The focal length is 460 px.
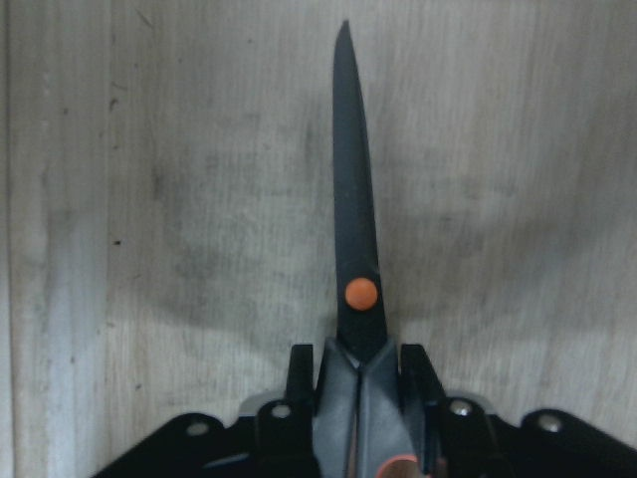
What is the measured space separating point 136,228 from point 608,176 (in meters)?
0.158

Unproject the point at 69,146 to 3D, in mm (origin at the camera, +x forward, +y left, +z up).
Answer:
(124, 68, 25)

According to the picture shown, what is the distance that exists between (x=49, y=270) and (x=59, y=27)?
0.205 ft

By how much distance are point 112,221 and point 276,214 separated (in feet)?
0.174

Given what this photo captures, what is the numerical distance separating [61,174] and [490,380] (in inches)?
5.93

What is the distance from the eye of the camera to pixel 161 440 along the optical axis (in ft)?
0.335

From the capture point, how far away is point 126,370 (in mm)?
157

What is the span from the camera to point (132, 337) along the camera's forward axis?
155 mm

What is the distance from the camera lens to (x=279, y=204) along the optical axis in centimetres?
15.1

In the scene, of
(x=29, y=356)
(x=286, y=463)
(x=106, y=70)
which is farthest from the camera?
(x=106, y=70)

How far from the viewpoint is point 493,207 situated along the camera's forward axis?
0.505ft

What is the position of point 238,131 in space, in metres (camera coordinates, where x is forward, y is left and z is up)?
(0.147, 0.027, 0.034)

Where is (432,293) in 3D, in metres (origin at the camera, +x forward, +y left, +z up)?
(0.157, -0.037, -0.019)

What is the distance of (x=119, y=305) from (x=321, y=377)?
71 mm

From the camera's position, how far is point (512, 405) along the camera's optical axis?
0.540 ft

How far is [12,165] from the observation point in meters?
0.110

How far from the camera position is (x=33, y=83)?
4.38 inches

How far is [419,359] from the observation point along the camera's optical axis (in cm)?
14.4

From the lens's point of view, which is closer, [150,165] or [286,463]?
[286,463]

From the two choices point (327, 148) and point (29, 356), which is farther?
point (327, 148)

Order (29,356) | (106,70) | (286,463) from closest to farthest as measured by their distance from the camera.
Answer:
(286,463) < (29,356) < (106,70)

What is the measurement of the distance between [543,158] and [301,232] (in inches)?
3.31

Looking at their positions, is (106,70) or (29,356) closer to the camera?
(29,356)
